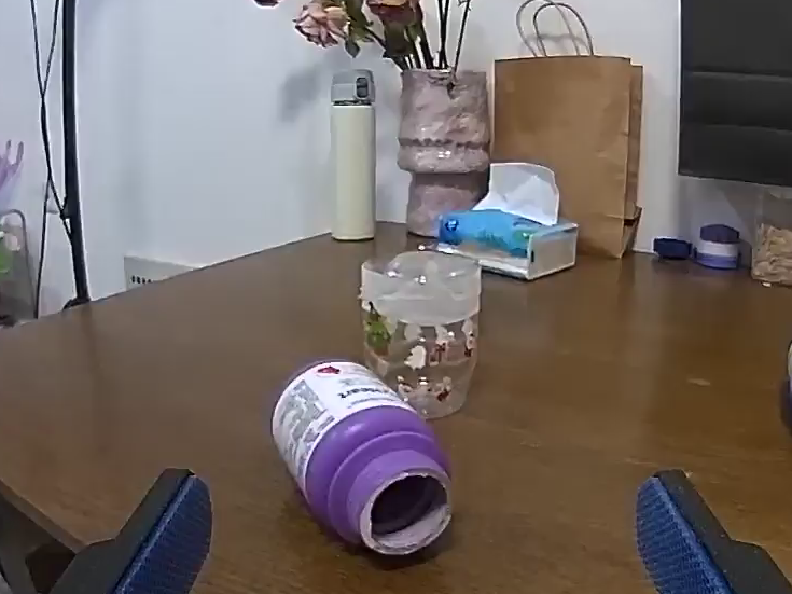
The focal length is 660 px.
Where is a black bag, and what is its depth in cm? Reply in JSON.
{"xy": [782, 55], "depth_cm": 63.1}
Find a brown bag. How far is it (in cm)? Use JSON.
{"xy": [570, 147], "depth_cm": 85.3}
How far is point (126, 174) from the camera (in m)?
1.453
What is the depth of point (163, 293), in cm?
65.0
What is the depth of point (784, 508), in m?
0.291
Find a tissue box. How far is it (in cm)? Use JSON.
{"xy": [513, 238], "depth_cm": 71.5}
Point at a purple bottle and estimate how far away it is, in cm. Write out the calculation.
Location: (362, 454)
Edges: (302, 495), (427, 425)
Span in the image = √((427 − 302)² + (495 − 425)²) = 143 px
Real span ≈ 6.0 cm
Depth = focal length × real span ÷ span in the image = 660 × 6.0 ÷ 143 = 27.7 cm
